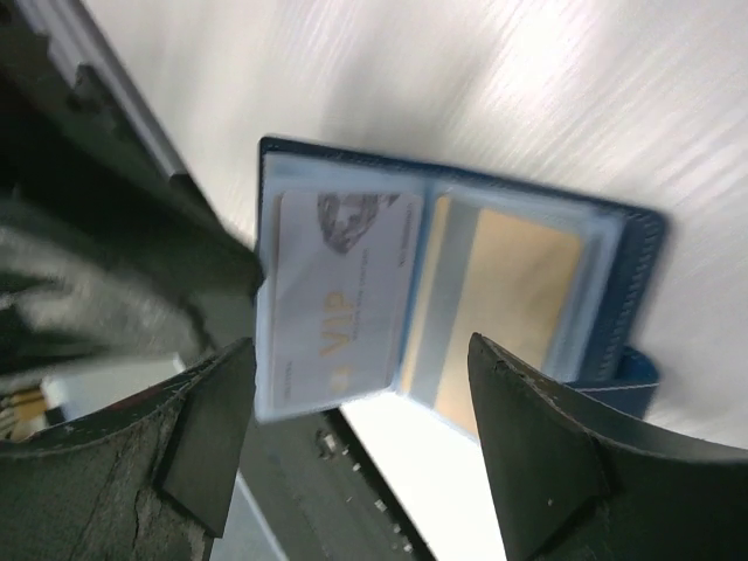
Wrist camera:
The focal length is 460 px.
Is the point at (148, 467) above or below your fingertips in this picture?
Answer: below
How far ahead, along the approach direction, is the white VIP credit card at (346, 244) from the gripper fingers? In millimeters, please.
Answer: approx. 35 millimetres
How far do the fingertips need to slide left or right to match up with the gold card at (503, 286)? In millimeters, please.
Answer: 49 millimetres right
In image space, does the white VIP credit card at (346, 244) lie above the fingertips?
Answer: yes
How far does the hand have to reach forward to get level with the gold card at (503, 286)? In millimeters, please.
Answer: approx. 21 millimetres
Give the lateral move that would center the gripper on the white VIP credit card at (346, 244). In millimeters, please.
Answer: 6 millimetres left
